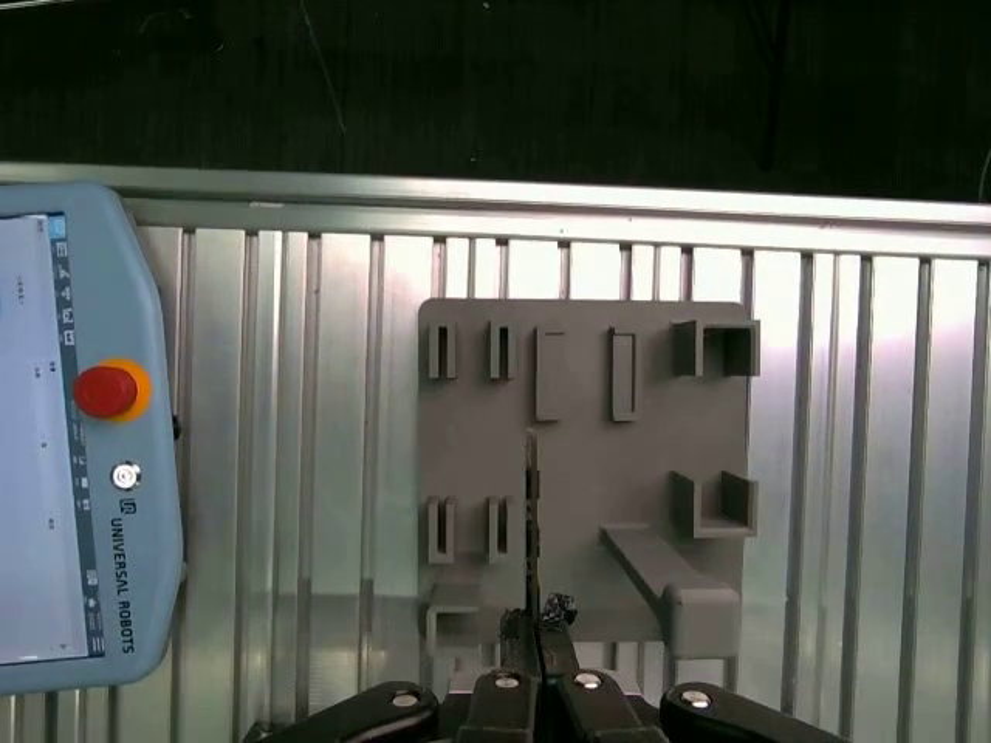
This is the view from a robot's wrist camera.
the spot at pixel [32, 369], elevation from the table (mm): 32
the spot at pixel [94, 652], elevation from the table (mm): 32
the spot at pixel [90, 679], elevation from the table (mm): 36
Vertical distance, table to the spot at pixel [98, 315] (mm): 36
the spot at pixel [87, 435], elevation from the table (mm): 35
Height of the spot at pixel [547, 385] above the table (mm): 15
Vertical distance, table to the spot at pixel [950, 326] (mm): 0
